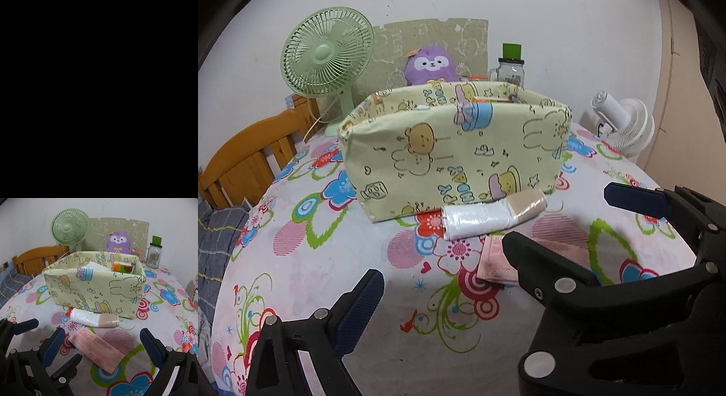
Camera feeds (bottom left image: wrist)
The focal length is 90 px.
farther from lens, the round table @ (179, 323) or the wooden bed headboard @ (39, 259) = The wooden bed headboard.
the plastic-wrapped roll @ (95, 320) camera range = 16.8 cm.
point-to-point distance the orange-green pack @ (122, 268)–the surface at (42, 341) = 24.3 cm.
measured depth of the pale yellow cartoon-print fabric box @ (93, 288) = 15.6 cm.
